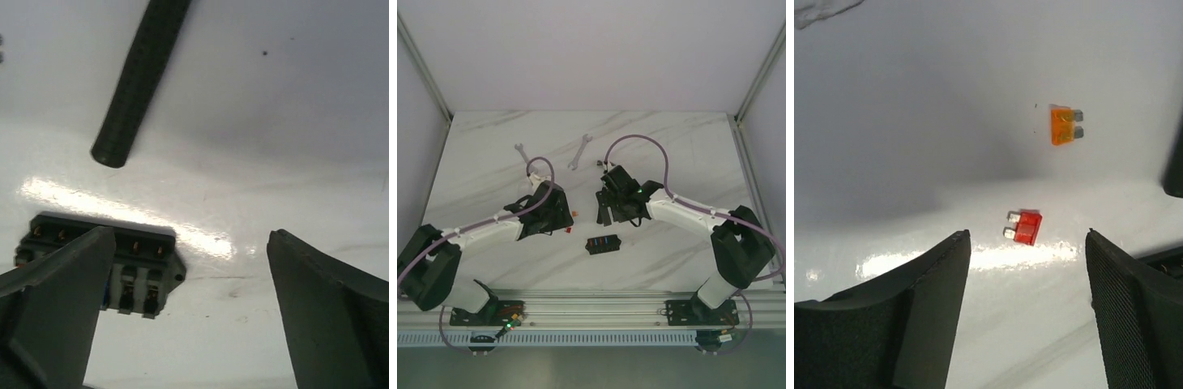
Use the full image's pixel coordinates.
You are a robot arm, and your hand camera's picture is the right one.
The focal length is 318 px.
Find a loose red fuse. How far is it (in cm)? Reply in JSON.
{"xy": [1026, 226], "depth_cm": 18.3}
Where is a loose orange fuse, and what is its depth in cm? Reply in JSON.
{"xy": [1065, 125], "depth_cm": 17.3}
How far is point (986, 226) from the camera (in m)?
0.18
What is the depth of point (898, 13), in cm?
13.5
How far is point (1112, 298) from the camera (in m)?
0.10
